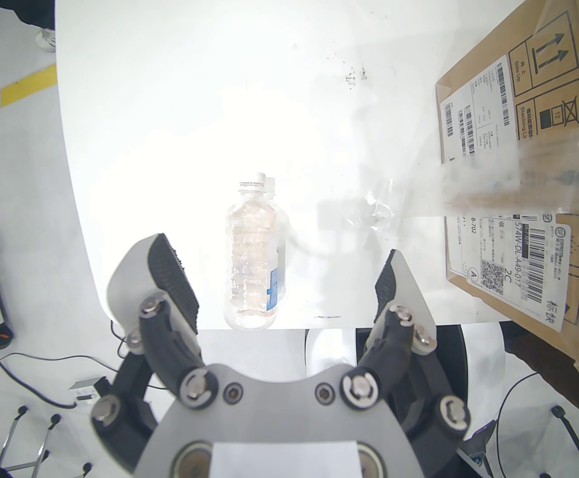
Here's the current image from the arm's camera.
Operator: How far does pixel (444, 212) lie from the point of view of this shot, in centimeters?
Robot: 25.4
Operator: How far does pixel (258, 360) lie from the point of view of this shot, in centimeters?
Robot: 107.5
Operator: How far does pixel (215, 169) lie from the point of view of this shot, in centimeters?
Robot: 28.0
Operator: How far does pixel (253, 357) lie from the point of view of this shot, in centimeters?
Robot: 107.5
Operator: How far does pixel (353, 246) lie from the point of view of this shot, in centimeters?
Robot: 27.9
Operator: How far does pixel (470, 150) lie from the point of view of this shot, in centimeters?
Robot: 19.4
